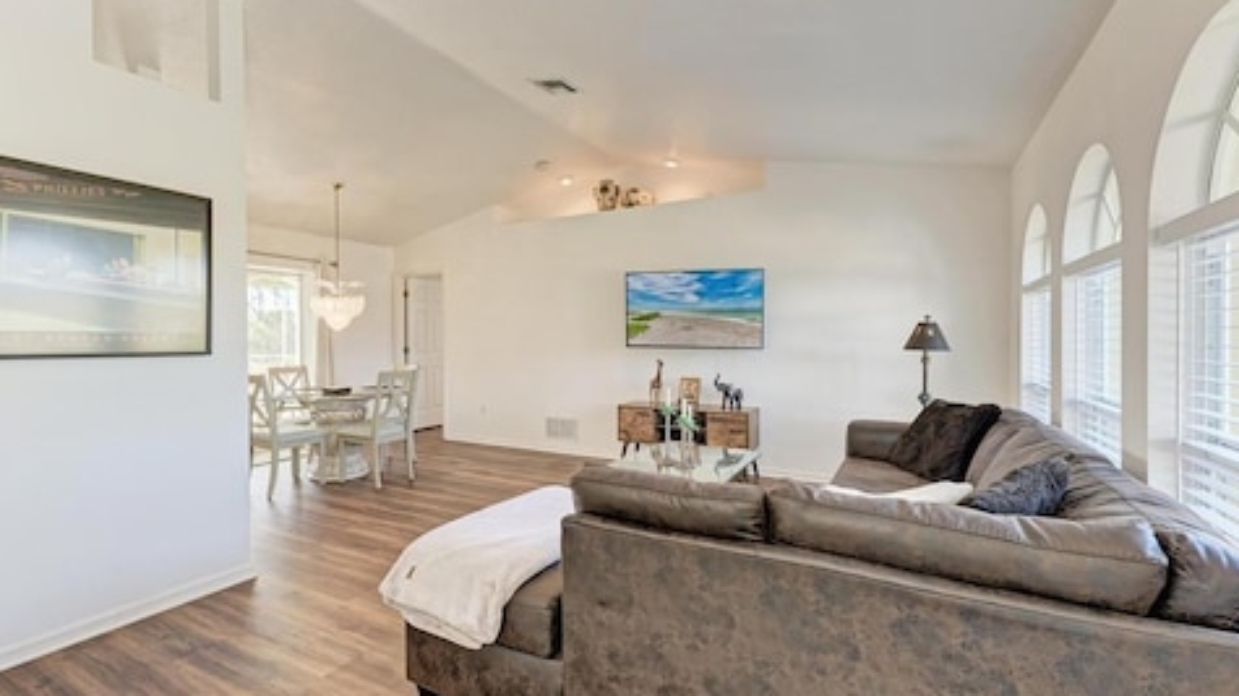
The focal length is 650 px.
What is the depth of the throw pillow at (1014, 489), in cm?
184.5
